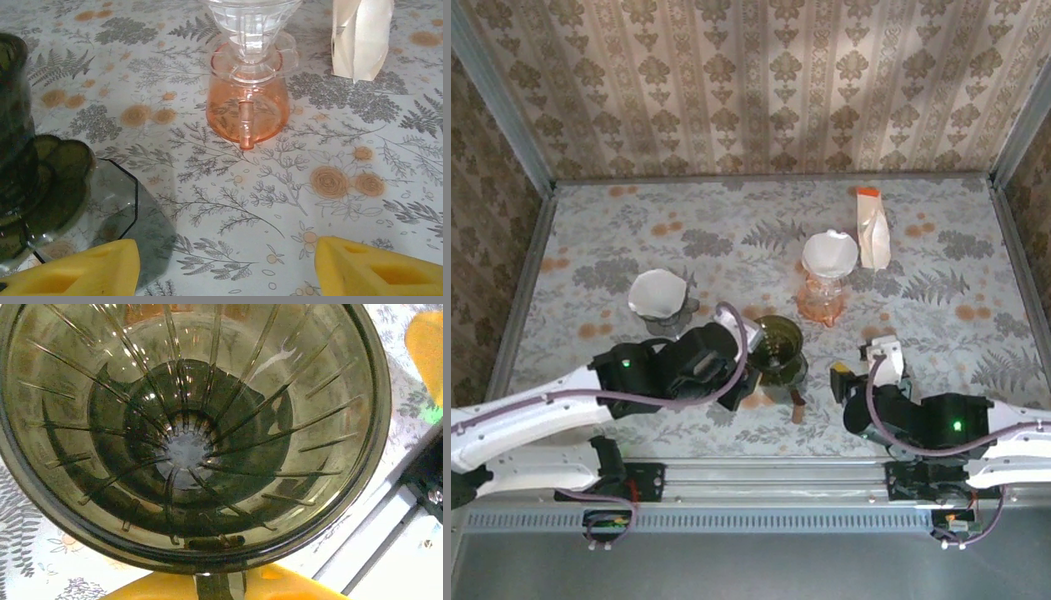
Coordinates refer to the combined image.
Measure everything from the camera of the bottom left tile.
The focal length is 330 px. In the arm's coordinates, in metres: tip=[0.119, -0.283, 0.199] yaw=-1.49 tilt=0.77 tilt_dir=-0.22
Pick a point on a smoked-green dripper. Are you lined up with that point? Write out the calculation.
Smoked-green dripper: pixel (186, 405)
Spot straight below the gripper: (155, 559)
Offset right in the image ~ -0.003 m
Offset up in the image ~ 0.070 m
Image right, in the arm's axes = (cos(yaw), sin(yaw)) = (cos(-1.49), sin(-1.49)) = (0.081, -0.997)
Image up, in the arm's axes = (-sin(yaw), cos(yaw)) = (0.997, 0.081)
Move = offset right * image right + offset up * image up = -0.003 * (0.081, -0.997) + 0.070 * (0.997, 0.081) = (0.070, 0.009) m
Target = tip + move = (0.119, -0.283) + (0.070, 0.009) = (0.189, -0.274) m
Length of the move = sqrt(0.070**2 + 0.009**2) = 0.071 m
Lined up (within 0.02 m)? 0.071 >= 0.02, so no
